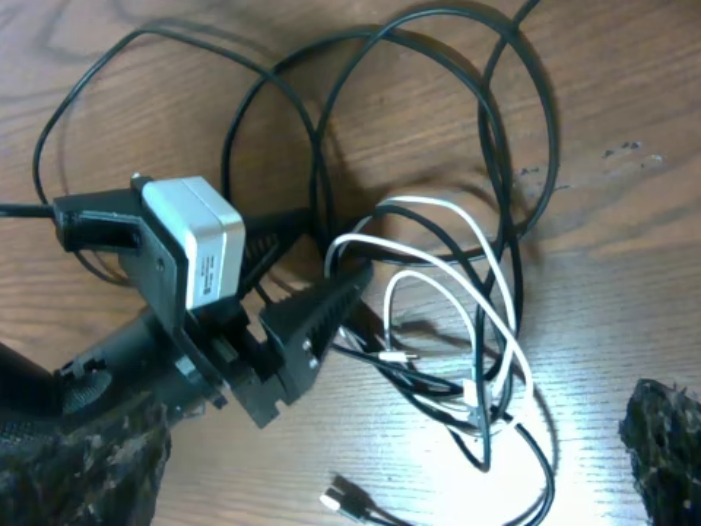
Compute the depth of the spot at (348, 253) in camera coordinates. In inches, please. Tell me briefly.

The spot at (348, 253) sits about 12.2 inches away.

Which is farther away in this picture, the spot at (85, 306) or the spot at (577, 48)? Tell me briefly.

The spot at (85, 306) sits farther back.

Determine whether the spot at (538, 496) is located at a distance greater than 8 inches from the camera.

yes

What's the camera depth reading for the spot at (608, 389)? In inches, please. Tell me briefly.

The camera is 9.9 inches from the spot at (608, 389).

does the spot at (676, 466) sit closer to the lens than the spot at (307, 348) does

yes

